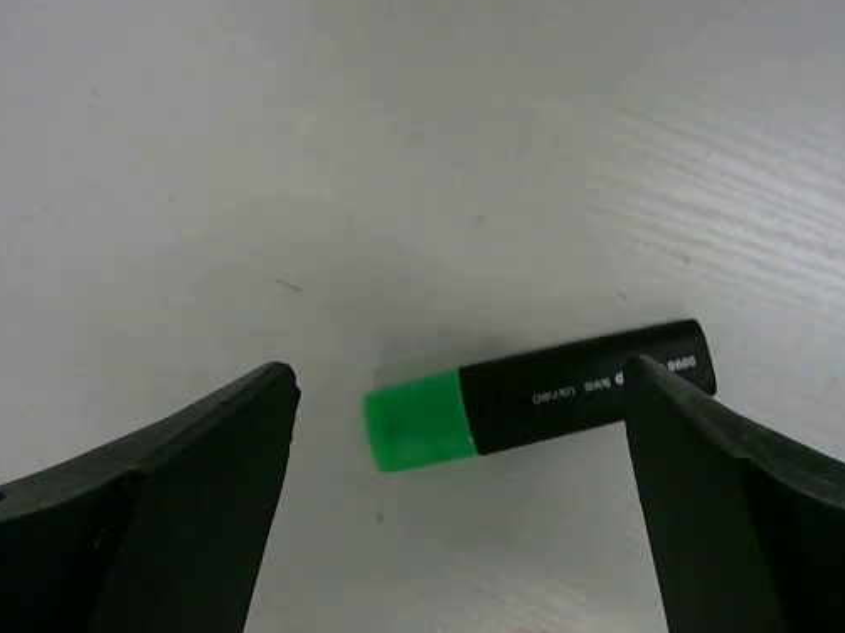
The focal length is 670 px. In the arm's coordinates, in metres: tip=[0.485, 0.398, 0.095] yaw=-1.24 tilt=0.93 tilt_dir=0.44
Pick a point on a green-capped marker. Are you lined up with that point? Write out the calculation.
Green-capped marker: pixel (537, 396)
Going straight down, the gripper lands at: (488, 360)
Gap right in the picture ≈ 0.014 m
Gap up in the picture ≈ -0.010 m
Picture right, in the arm's axes = (cos(yaw), sin(yaw)) = (cos(-1.24), sin(-1.24)) = (0.325, -0.946)
Picture up, in the arm's axes = (-sin(yaw), cos(yaw)) = (0.946, 0.325)
Move = gap right × picture right + gap up × picture up = 0.014 × (0.325, -0.946) + (-0.010) × (0.946, 0.325) = (-0.005, -0.016) m
Target = tip + move = (0.485, 0.398) + (-0.005, -0.016) = (0.480, 0.382) m
Distance to move = √((-0.005)² + (-0.016)²) = 0.017 m
Lined up (within 0.02 m)? 0.017 < 0.02, so yes
